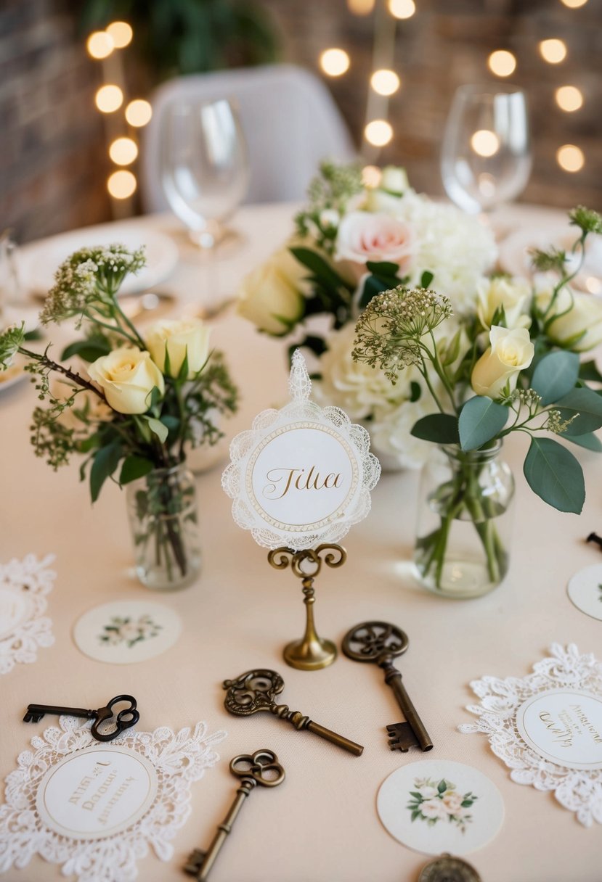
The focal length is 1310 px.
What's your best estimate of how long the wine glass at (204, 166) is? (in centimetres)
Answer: 16 centimetres.
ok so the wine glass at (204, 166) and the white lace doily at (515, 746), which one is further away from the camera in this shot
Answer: The wine glass.
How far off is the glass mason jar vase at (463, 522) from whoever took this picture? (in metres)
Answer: 1.03 metres.
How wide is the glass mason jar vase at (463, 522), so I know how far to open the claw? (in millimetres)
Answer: 75 millimetres.
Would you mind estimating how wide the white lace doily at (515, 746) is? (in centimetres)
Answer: 11 centimetres.
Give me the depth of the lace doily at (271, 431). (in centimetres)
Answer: 93 centimetres.
